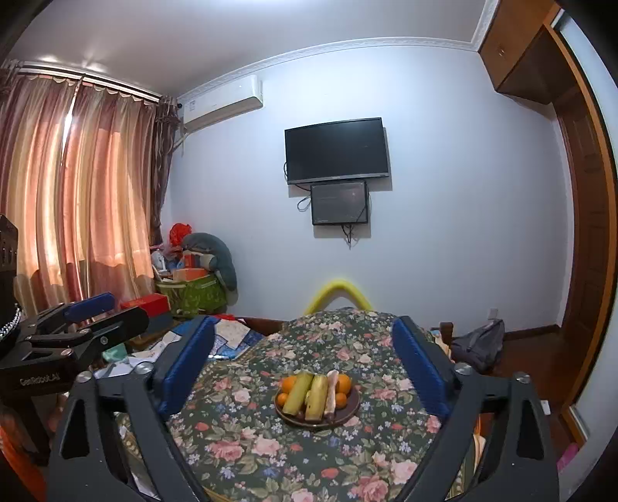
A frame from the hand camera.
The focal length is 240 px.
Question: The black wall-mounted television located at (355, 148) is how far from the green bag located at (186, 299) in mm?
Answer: 1671mm

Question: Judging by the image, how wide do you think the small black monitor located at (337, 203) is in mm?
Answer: 389mm

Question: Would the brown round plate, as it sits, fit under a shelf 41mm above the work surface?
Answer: yep

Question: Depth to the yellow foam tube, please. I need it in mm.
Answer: 1702mm

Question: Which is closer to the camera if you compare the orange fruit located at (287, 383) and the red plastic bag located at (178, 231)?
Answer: the orange fruit

